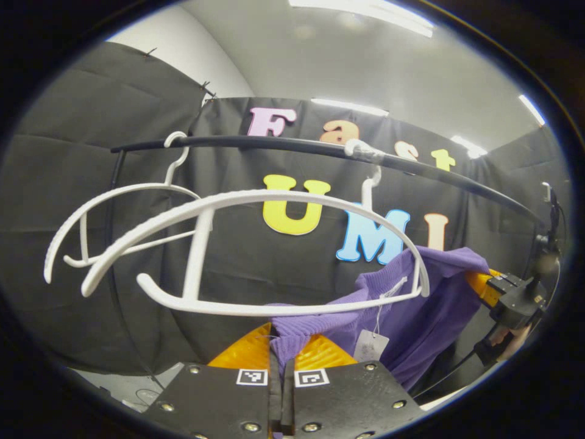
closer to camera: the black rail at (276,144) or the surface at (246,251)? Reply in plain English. The black rail at (276,144).
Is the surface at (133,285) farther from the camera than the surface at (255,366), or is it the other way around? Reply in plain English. Farther: the surface at (133,285)
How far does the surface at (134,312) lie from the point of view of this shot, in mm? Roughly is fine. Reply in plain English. I'd say 670 mm.
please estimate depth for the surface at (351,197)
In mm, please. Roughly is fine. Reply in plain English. Roughly 943 mm from the viewpoint.
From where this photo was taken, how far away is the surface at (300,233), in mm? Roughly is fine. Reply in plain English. 904 mm.
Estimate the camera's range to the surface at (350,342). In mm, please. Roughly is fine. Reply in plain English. It's roughly 167 mm from the lens.
